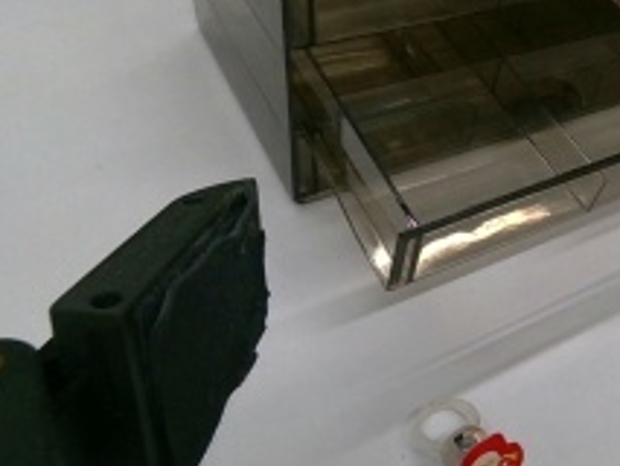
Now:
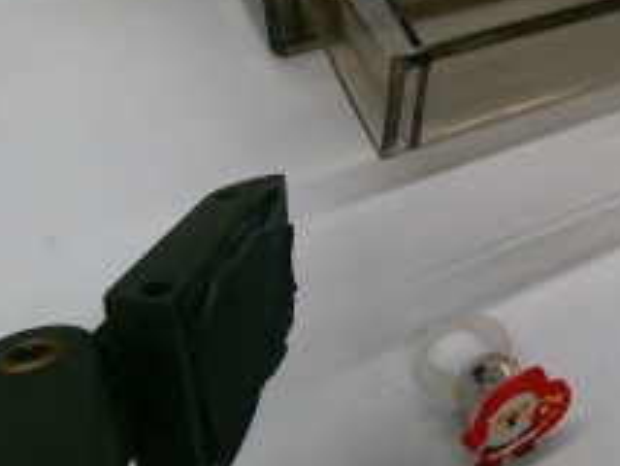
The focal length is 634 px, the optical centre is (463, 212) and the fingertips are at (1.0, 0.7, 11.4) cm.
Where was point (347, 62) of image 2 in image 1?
[352, 207]
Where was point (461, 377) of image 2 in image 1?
[446, 443]
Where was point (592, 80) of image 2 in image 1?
[533, 224]
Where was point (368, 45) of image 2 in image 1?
[366, 196]
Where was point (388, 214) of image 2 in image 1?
[387, 325]
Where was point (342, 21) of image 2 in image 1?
[347, 178]
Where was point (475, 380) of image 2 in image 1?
[456, 445]
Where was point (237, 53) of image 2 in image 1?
[266, 202]
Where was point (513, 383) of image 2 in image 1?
[483, 444]
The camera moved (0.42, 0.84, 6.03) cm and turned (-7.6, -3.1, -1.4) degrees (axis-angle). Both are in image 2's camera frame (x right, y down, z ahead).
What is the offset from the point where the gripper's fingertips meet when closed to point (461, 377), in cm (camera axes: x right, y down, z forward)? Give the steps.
In image 1: (446, 443)
Lens distortion: small
Corrected for the turn = (446, 443) rotated by (7.6, 3.1, 1.4) degrees = (476, 352)
Parallax in y = 352 - 377 = -25 px
Pixels from centre = 352 - 212 = 140 px
Depth = (focal length * move down - pixels from centre * move ahead) / parallax = (634 * 0.84 - 140 * 6.03) / (-25) = (532.56 - 844.2) / (-25) = -311.64 / (-25) = 12.5 cm
Right of the camera = (x - centre x) * depth / focal length = (461 - 463) * 12.5 / 634 = 0.0 cm
Down from the camera = (y - centre y) * depth / focal length = (377 - 212) * 12.5 / 634 = 3.3 cm
Offset = (right, down, depth) - fingertips = (0.0, 3.3, 12.5) - (1.0, 0.7, 11.4) = (-1.0, 2.6, 1.1) cm
Is that point where the fingertips would close? no
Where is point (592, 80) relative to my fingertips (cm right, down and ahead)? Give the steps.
In image 1: (533, 224)
Lens distortion: small
Corrected for the turn = (533, 224) rotated by (7.6, 3.1, 1.4) degrees = (569, 142)
Parallax in y = 142 - 80 = 62 px
Pixels from centre = 142 - 212 = -70 px
Depth = (focal length * move down - pixels from centre * move ahead) / parallax = (634 * 0.84 - (-70) * 6.03) / 62 = (532.56 - (-422.1)) / 62 = 954.66 / 62 = 15.4 cm
Right of the camera = (x - centre x) * depth / focal length = (592 - 463) * 15.4 / 634 = 3.1 cm
Down from the camera = (y - centre y) * depth / focal length = (80 - 212) * 15.4 / 634 = -3.2 cm
Offset = (right, down, depth) - fingertips = (3.1, -3.2, 15.4) - (1.0, 0.7, 11.4) = (2.1, -3.9, 4.0) cm
Is that point where the fingertips would close? no
